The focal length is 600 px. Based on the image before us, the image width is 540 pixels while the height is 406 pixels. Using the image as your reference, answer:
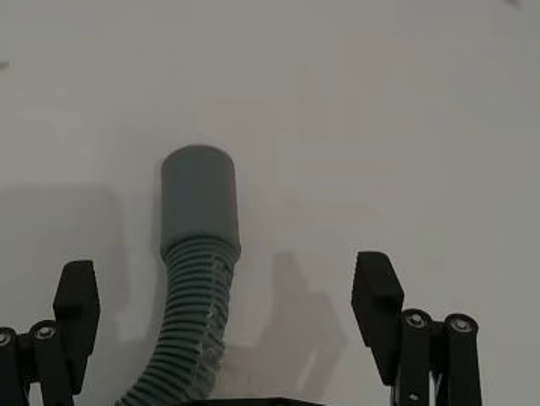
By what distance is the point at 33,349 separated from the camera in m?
0.14

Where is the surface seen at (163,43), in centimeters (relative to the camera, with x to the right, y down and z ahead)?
(-5.5, -8.3, 30.2)

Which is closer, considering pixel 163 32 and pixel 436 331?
pixel 436 331

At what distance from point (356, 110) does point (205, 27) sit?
0.308 ft

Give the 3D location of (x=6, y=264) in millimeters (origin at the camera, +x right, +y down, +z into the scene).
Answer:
(-97, 23, 209)

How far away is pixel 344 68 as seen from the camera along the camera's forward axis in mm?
305

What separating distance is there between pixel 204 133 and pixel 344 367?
117mm

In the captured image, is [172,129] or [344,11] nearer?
[172,129]

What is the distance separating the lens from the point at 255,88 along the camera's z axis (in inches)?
11.31

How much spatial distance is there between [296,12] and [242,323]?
0.19 meters

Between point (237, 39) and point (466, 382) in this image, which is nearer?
point (466, 382)

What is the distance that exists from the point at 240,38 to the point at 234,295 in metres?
0.15

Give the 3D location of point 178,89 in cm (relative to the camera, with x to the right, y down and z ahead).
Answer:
(-4.4, -5.4, 28.0)

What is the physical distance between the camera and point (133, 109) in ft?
0.88

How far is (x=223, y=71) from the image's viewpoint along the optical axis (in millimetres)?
293

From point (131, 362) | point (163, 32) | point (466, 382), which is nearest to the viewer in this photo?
point (466, 382)

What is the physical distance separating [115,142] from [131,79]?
44mm

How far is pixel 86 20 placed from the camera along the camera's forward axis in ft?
1.01

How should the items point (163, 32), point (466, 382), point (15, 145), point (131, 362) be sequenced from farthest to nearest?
point (163, 32) > point (15, 145) > point (131, 362) > point (466, 382)

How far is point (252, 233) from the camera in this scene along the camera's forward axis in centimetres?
23.5

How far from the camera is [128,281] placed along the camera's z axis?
0.21 metres

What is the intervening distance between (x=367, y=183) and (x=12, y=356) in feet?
0.55

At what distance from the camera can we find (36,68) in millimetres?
279
